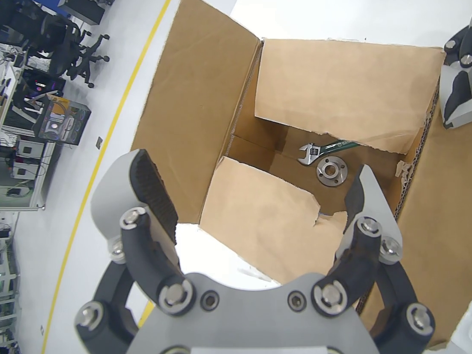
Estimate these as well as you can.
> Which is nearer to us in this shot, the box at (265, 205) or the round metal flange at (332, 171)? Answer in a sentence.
Of the box at (265, 205) and the round metal flange at (332, 171), the camera is closer to the box.
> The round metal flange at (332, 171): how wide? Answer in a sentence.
The width across the round metal flange at (332, 171) works out to 5.4 centimeters.
